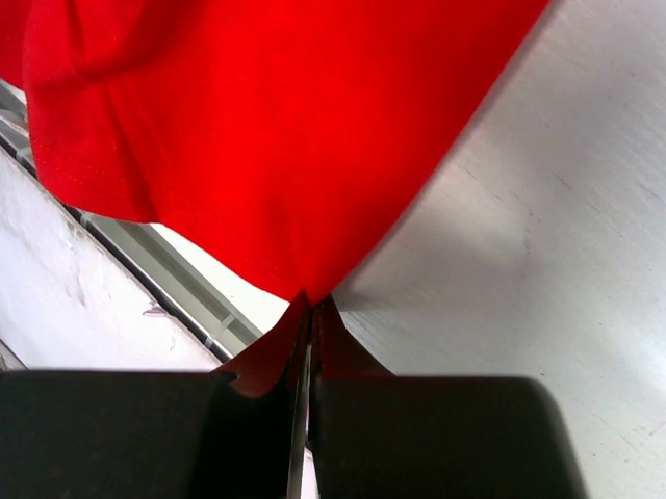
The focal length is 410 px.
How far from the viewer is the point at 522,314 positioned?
0.109 m

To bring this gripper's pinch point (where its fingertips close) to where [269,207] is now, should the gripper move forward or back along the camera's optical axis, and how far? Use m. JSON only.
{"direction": "back", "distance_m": 0.021}

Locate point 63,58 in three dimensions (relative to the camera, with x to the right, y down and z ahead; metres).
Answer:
(-0.076, -0.056, 0.114)

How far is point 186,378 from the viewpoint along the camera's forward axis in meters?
0.033

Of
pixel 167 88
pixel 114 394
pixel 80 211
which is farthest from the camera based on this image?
pixel 80 211

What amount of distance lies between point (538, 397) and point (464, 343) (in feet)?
0.315

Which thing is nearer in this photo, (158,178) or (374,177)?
(374,177)

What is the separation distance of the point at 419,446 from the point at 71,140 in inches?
5.67

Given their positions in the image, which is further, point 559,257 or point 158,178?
point 158,178

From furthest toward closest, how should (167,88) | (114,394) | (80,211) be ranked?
1. (80,211)
2. (167,88)
3. (114,394)

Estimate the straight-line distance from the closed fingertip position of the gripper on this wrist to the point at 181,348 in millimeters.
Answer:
114

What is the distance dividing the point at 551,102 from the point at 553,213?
0.081ft

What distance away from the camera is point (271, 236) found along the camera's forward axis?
13.5 centimetres

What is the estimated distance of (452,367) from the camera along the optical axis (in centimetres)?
13.2

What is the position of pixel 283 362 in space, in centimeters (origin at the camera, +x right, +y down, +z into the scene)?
(-1.0, 2.2, 8.3)

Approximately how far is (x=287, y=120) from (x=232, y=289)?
0.090 metres

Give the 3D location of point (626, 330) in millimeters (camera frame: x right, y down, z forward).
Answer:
(70, 18, 96)

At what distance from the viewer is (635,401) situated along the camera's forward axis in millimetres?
104

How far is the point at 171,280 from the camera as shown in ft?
0.702

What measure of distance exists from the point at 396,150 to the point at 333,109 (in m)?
0.019

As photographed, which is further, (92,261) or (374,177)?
(92,261)

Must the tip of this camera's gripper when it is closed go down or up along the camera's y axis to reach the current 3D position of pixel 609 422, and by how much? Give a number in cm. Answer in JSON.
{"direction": "down", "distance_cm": 3.0}

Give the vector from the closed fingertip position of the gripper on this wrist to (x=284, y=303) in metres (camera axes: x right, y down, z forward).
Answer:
(-0.013, 0.002, 0.011)

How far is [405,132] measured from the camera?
0.097 meters

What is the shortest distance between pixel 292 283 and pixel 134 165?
0.067 m

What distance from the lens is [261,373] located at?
2.96 inches

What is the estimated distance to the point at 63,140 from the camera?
13.0 cm
